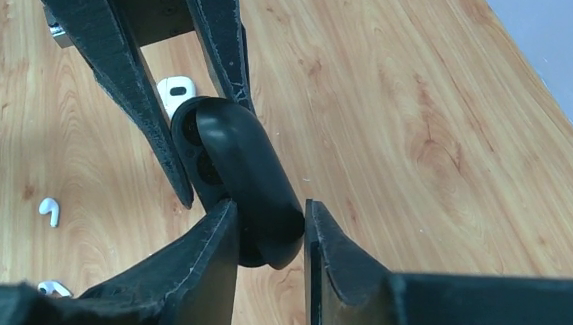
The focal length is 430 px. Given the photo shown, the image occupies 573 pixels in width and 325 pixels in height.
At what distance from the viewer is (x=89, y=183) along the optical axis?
46.7 cm

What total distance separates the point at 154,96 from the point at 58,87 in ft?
1.491

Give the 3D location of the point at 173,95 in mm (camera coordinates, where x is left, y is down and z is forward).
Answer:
(127, -76, 483)

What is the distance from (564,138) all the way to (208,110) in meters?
0.453

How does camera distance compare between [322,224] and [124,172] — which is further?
[124,172]

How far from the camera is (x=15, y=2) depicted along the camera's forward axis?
23.55 inches

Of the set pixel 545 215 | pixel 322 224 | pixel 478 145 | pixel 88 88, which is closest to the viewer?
pixel 322 224

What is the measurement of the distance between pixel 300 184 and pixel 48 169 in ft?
0.930

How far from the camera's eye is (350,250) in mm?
95

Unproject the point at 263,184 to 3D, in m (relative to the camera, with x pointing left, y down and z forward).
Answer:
(0.007, 0.007, 0.139)

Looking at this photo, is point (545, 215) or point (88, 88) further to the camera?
point (88, 88)

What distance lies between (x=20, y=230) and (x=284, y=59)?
35.0 cm

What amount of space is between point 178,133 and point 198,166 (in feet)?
0.044

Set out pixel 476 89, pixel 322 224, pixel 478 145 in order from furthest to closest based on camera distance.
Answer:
1. pixel 476 89
2. pixel 478 145
3. pixel 322 224

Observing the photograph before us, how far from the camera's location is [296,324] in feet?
1.284

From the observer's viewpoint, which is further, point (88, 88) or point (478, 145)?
point (88, 88)

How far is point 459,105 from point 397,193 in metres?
0.132

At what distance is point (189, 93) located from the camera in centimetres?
48.5

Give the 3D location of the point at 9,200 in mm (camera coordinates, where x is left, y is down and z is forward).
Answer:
(303, 41, 463)

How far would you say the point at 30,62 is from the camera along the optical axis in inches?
21.58

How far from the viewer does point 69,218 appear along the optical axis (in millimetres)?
450

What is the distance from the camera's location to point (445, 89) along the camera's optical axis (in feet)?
1.617

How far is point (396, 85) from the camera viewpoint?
0.500 metres
